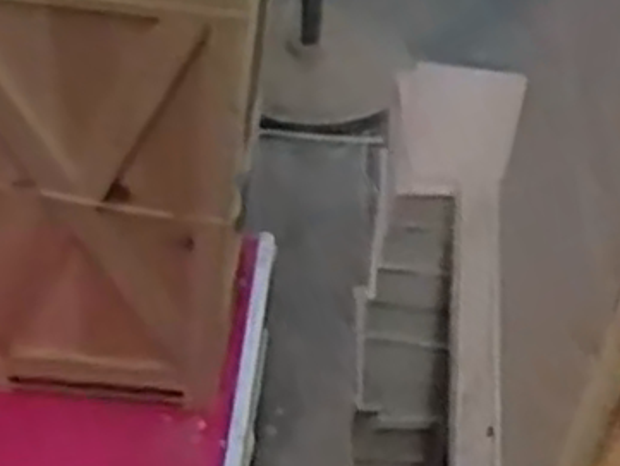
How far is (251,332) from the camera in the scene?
1.07 m

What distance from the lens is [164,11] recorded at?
0.69 m

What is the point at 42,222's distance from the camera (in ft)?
2.77

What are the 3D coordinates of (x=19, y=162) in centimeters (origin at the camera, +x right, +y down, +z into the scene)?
(-20.3, -5.0, 79.9)

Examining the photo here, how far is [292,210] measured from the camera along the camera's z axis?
168.2cm

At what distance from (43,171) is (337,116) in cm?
111.6

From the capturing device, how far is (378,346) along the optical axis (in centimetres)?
110.2

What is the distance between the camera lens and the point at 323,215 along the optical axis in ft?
5.54

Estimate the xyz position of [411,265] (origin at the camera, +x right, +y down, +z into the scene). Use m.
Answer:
(0.093, 0.030, 1.029)

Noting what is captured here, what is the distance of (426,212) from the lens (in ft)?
3.23

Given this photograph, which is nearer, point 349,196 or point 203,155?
point 203,155

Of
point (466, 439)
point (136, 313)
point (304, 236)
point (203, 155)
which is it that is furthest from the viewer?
point (304, 236)

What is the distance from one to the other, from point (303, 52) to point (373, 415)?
0.88 meters

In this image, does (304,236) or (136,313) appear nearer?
(136,313)

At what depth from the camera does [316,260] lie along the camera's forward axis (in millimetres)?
1680

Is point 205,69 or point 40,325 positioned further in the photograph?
point 40,325

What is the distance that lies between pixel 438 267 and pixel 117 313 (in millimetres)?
295

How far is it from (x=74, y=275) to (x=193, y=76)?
227 mm

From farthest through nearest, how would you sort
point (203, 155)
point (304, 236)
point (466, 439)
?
point (304, 236) > point (203, 155) > point (466, 439)

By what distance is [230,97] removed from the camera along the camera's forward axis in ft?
2.49

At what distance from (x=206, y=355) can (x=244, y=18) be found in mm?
355

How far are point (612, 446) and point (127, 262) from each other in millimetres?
484

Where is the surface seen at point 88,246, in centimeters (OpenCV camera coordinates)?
(-16.7, 1.0, 86.2)
